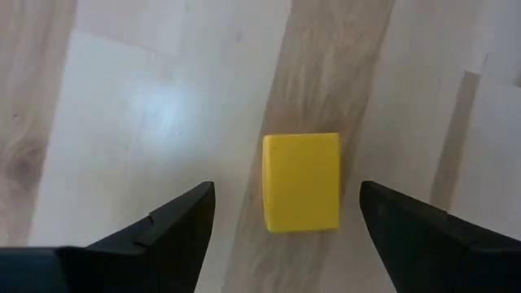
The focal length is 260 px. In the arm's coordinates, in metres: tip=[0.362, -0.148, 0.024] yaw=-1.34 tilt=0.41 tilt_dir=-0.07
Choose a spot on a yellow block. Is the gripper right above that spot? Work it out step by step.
Yellow block: at (301, 155)
Where the gripper would land: (287, 195)
Error right in the picture ≈ 0.004 m
Error up in the picture ≈ 0.016 m
Picture right, in the arm's axes = (cos(yaw), sin(yaw)) = (cos(-1.34), sin(-1.34)) = (0.229, -0.973)
Picture up, in the arm's axes = (-sin(yaw), cos(yaw)) = (0.973, 0.229)
Move = error right × picture right + error up × picture up = 0.004 × (0.229, -0.973) + 0.016 × (0.973, 0.229) = (0.016, 0.000) m
Target = tip + move = (0.362, -0.148) + (0.016, 0.000) = (0.378, -0.148) m
Distance to move = √(0.016² + 0.000²) = 0.016 m
Lined up (within 0.02 m)? 0.016 < 0.02, so yes
